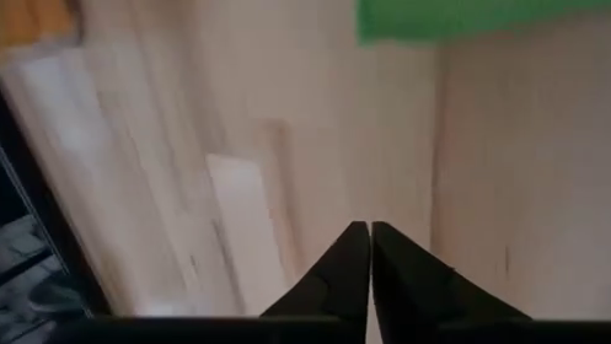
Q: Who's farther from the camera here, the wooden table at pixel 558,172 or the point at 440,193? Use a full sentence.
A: Of the wooden table at pixel 558,172 and the point at 440,193, the more remote from the camera is the point at 440,193.
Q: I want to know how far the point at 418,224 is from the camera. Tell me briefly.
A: The depth of the point at 418,224 is 163 millimeters.
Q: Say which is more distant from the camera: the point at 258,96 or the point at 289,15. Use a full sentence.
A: Between the point at 258,96 and the point at 289,15, the object deeper in the scene is the point at 258,96.
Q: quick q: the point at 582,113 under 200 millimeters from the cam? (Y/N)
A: Y
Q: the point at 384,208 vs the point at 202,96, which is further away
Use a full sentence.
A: In this photo, of the point at 384,208 and the point at 202,96, the more distant one is the point at 202,96.
